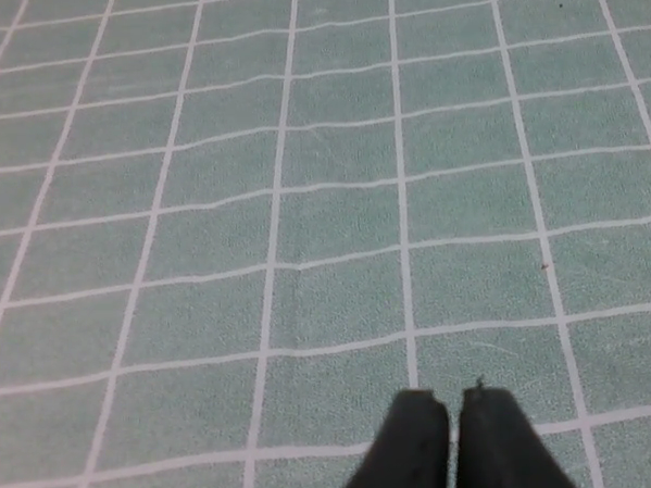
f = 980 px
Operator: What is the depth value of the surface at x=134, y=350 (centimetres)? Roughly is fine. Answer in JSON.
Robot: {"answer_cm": 33}
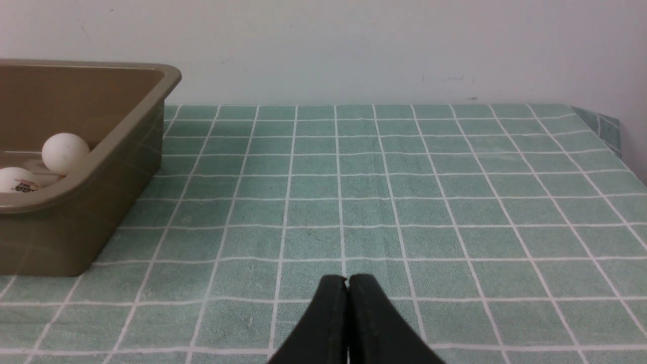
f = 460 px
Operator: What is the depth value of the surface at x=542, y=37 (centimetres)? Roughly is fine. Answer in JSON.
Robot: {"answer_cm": 54}
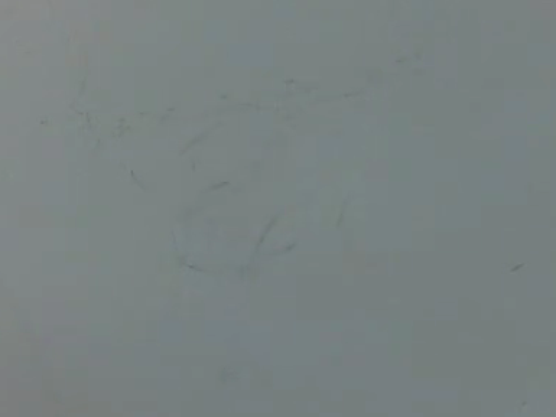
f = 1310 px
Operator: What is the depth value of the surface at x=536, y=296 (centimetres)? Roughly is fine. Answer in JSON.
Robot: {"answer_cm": 62}
